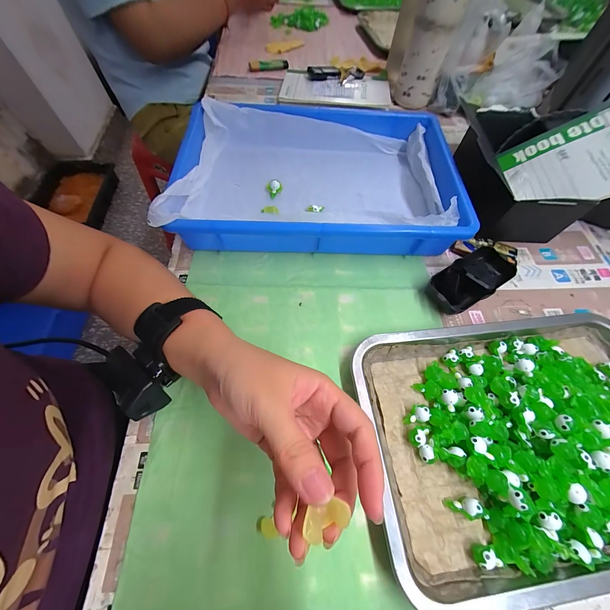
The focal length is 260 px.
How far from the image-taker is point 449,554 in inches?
8.20

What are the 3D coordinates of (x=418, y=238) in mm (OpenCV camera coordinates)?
(130, -76, 303)

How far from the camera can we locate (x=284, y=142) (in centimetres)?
45.2

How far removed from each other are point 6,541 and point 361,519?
0.221 metres

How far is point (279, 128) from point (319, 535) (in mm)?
503

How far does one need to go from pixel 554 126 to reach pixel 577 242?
0.552 ft

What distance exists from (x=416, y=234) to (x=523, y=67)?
0.362 m

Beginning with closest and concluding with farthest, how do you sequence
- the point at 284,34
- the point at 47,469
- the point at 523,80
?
the point at 47,469 → the point at 523,80 → the point at 284,34

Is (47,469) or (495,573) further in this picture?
(495,573)

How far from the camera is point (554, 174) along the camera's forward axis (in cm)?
33.9

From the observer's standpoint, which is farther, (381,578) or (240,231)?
(240,231)

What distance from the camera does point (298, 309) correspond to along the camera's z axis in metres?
0.309

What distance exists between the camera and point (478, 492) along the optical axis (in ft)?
0.745

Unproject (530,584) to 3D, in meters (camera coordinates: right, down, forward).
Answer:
(0.162, 0.201, 0.191)

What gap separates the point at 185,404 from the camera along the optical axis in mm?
252

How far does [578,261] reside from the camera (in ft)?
1.171

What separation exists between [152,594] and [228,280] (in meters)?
0.274

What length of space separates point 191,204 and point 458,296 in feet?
1.136

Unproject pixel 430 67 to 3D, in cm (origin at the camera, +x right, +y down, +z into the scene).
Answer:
(19.7, -37.4, 41.6)

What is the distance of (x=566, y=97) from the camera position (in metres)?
0.397

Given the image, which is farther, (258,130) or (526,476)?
(258,130)

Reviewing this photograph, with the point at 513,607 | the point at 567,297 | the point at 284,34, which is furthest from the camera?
the point at 284,34

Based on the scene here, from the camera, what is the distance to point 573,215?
32.3cm
